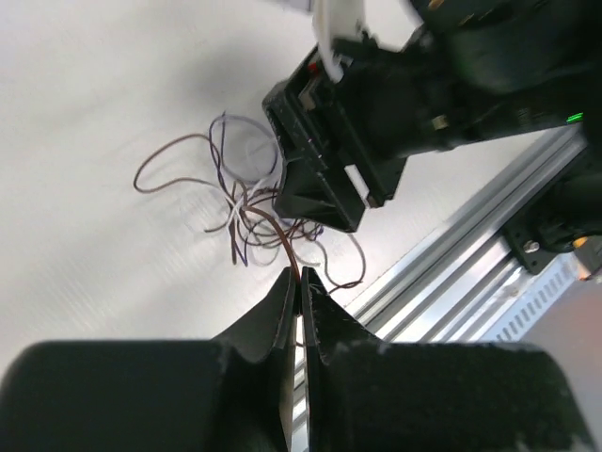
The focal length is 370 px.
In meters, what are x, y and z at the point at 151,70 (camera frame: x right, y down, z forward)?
(-0.113, -0.136, 0.298)

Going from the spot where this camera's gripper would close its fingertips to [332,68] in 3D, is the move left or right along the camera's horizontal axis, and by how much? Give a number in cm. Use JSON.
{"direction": "right", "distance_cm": 2.2}

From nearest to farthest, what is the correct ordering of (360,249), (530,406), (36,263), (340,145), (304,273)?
(530,406) < (304,273) < (340,145) < (36,263) < (360,249)

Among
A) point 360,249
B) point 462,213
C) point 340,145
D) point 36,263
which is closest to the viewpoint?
point 340,145

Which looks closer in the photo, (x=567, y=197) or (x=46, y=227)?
(x=46, y=227)

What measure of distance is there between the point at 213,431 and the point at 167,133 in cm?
30.6

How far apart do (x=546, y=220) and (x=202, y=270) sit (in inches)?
14.82

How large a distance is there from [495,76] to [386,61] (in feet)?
0.218

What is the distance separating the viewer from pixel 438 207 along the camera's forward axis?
1.234ft

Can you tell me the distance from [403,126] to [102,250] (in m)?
0.243

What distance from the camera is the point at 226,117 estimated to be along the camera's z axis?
0.315 metres

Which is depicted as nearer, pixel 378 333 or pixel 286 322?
pixel 286 322

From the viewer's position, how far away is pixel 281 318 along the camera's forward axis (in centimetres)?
8.9

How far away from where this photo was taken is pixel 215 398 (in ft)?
0.101

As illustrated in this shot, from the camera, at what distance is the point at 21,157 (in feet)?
0.901

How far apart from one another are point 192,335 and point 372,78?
0.243 m

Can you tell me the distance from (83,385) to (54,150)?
0.308m

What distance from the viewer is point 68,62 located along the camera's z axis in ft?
0.924

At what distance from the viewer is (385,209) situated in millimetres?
359

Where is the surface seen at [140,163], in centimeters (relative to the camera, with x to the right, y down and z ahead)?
(-12.1, -5.9, 29.7)

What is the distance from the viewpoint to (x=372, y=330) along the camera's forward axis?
0.358m

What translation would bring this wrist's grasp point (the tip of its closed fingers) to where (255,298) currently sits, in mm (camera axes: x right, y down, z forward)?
(-30, 38, 176)

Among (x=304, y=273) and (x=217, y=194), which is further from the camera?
(x=217, y=194)

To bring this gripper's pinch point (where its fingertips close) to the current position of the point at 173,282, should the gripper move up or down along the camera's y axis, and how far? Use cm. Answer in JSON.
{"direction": "down", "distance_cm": 2.2}

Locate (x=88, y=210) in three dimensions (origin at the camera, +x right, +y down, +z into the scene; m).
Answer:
(-0.158, -0.020, 0.288)

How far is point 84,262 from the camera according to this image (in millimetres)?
288

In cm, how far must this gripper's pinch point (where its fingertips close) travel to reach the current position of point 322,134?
8.1
